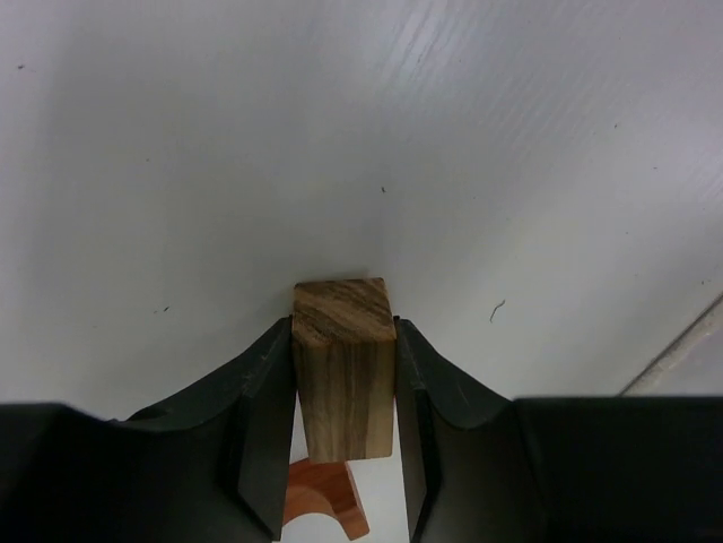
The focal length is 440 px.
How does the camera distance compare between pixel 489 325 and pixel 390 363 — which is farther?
pixel 489 325

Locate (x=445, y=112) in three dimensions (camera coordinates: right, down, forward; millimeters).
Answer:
(23, -45, 124)

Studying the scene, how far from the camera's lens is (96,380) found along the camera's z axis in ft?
0.465

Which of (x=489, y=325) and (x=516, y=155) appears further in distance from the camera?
(x=489, y=325)

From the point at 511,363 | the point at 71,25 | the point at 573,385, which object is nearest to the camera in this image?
the point at 71,25

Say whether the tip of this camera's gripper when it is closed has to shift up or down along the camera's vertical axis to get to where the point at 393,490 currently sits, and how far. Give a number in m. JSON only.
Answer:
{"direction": "down", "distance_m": 0.100}

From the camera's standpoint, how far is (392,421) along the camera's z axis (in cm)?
14.3

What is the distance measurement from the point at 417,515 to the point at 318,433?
63mm

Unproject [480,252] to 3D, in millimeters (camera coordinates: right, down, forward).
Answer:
(41, -7, 159)

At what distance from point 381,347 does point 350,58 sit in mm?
76

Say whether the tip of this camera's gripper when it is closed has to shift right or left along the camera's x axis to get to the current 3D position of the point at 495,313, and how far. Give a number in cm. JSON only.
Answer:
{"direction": "right", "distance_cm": 5.9}

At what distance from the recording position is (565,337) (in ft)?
0.669

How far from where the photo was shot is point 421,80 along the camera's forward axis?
117 mm

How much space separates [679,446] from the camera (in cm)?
3.2

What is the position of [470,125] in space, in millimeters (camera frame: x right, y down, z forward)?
(31, -43, 129)

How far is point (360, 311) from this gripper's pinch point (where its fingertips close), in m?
0.018

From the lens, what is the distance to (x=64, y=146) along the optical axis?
102 millimetres

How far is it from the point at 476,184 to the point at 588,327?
0.353ft

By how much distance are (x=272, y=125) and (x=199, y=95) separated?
18 millimetres

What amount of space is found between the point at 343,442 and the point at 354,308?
0.156 ft

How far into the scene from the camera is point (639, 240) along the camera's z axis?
180 mm

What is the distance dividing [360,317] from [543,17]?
0.096m

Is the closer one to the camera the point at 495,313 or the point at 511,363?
the point at 495,313

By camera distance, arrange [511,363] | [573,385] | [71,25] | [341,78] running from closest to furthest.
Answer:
1. [71,25]
2. [341,78]
3. [511,363]
4. [573,385]

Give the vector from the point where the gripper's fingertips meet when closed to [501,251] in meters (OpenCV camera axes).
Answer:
(0.056, -0.026, 0.012)

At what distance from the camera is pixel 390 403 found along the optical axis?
138mm

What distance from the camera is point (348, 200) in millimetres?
131
